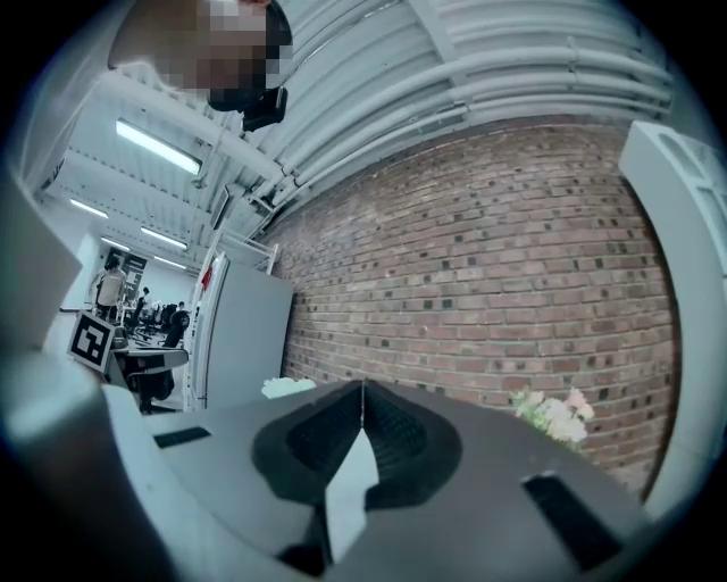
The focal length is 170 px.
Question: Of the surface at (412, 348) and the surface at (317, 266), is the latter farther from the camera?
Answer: yes

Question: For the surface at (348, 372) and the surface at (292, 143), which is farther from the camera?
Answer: surface at (292, 143)

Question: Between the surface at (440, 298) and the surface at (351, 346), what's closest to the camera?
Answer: surface at (440, 298)

